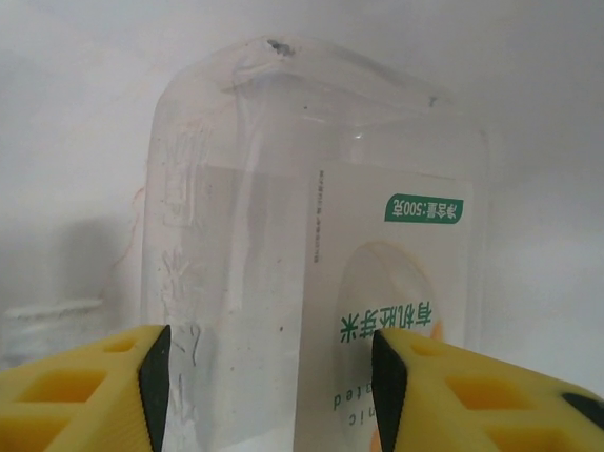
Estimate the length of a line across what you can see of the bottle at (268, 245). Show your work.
True size ≈ 14.1 cm
Edge pixels: (144, 241), (478, 253)
Size in pixels = √((478 − 144)² + (253 − 241)²) = 334 px
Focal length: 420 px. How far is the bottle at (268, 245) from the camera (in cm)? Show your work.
Distance = focal length × true size ÷ size in pixels = 420 × 14.1 ÷ 334 = 17.7 cm
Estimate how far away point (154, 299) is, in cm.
19.2
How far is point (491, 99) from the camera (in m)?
0.141
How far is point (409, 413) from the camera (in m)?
0.072
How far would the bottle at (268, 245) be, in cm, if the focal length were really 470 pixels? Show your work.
Distance = focal length × true size ÷ size in pixels = 470 × 14.1 ÷ 334 = 19.8 cm
